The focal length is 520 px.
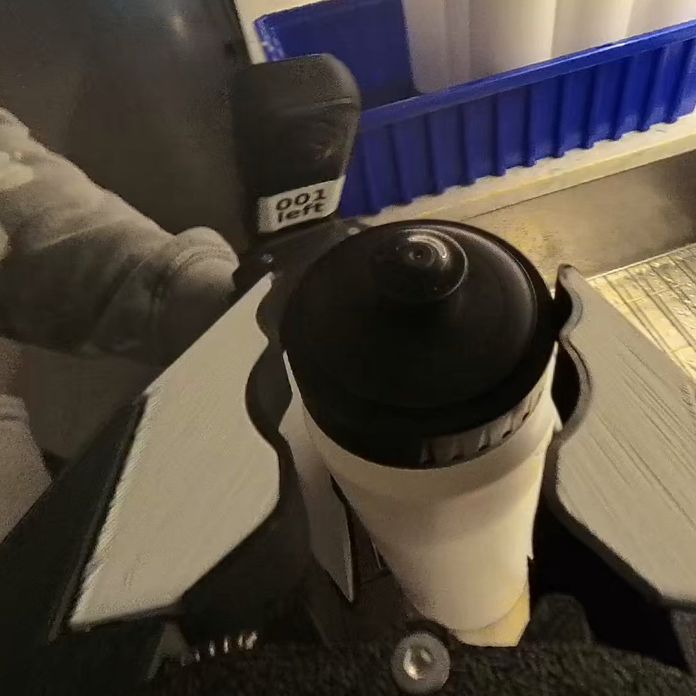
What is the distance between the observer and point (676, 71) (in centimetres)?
43.7

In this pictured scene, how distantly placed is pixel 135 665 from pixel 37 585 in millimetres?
18

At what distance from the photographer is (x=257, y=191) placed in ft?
0.716

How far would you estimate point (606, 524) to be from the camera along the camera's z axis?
6.6cm

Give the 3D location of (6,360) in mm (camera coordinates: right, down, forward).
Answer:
(-1040, 30, 1835)

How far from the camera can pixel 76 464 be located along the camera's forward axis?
8.6cm

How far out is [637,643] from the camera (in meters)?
0.061

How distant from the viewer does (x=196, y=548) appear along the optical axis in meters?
0.071

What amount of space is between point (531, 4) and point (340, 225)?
11.18 inches

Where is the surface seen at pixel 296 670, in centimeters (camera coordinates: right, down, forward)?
(-0.4, 3.1, 5.4)

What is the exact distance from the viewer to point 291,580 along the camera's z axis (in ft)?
0.257

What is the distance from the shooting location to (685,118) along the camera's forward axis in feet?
1.569

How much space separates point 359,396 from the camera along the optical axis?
10.9 centimetres

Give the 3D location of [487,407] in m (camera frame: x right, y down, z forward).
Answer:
(0.029, 0.012, 0.104)
